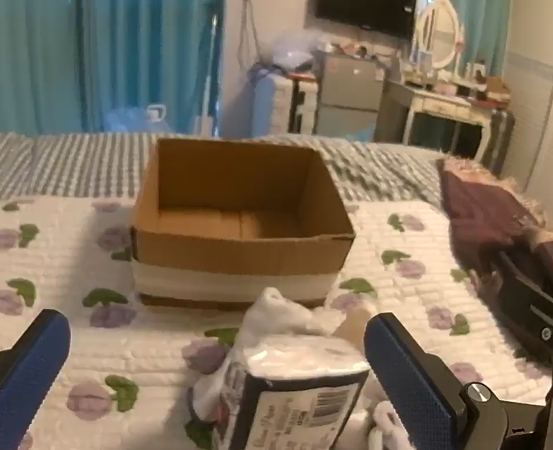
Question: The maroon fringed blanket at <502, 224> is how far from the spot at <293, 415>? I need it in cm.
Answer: 52.6

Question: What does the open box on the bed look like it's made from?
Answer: Brown cardboard

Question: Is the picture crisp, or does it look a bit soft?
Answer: It looks rather soft and grainy, with fine details and small print hard to make out.

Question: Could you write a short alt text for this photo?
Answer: A gripper's view of an open box and a packaged item on a flower-patterned bed, with a vanity and blue curtains behind.

